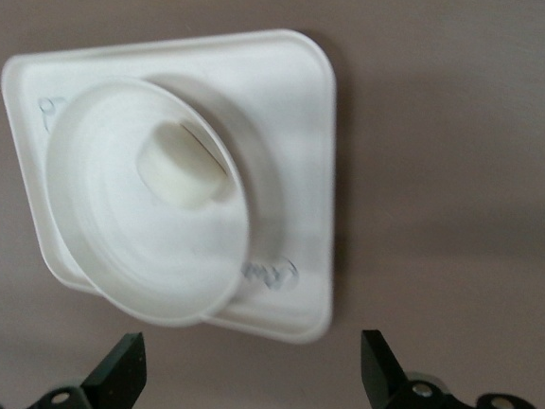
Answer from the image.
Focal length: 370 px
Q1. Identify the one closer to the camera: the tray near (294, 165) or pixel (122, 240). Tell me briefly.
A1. Should be the tray near (294, 165).

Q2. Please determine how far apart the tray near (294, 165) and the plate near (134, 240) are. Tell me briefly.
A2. ~177 mm

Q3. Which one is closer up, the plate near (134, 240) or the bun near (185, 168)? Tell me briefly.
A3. The bun sits closer.

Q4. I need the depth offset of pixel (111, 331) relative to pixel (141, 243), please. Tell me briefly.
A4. It's 63 mm deeper.

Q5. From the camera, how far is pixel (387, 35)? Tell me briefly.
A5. It's roughly 209 mm from the lens.

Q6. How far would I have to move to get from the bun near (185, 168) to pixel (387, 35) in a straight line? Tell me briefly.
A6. Roughly 164 mm in a straight line.

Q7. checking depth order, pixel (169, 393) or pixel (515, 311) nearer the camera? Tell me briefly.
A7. Pixel (515, 311) is nearer.

